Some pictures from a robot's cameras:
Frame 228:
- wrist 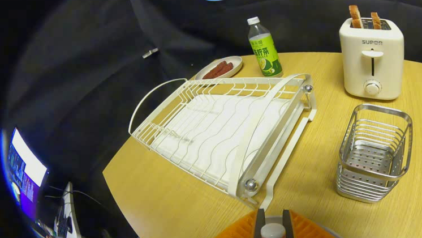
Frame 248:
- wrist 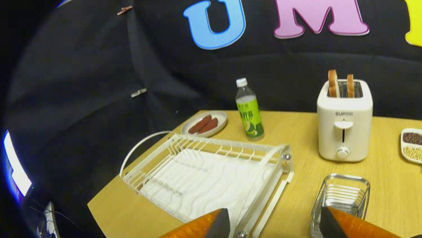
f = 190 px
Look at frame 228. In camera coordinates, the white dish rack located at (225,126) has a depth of forty-one centimetres.
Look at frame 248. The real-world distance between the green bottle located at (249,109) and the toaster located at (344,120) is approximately twenty-six centimetres.
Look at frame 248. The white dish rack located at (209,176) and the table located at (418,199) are forty-eight centimetres apart.
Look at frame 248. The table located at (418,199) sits fourteen centimetres from the camera.
